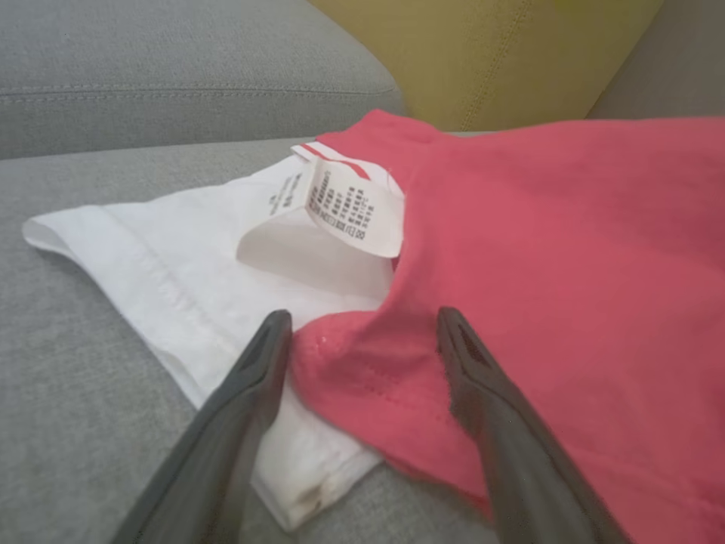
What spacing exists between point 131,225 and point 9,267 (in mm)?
37

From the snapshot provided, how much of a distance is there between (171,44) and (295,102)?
0.378ft

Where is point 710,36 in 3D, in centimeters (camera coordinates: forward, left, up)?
(48.3, -47.0, 31.9)

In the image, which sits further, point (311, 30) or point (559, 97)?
point (559, 97)

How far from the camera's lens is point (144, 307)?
10.3 cm

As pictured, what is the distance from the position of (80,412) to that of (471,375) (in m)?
0.092

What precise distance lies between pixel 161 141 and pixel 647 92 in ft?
2.194

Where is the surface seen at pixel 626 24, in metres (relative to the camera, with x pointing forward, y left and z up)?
(0.491, -0.354, 0.333)

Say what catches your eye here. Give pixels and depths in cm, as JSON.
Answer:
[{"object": "white panel", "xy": [128, 248], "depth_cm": 11.2}]

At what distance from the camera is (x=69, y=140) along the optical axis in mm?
274

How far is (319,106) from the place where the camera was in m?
0.391

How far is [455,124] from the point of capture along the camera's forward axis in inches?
19.45

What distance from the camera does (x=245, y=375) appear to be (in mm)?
80

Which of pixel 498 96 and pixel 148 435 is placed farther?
pixel 498 96

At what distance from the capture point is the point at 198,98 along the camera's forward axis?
32.0 cm

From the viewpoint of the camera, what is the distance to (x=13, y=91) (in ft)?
0.817

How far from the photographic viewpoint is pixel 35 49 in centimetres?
26.4

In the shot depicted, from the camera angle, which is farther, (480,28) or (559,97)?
(559,97)
